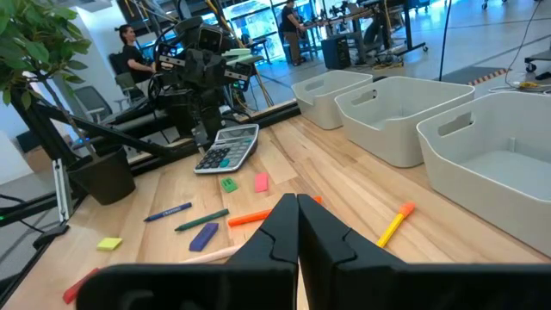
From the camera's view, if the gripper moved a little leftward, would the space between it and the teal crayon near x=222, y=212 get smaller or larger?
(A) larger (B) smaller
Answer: (B) smaller
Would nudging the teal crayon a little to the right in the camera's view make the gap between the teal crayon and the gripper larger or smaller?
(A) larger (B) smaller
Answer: (B) smaller
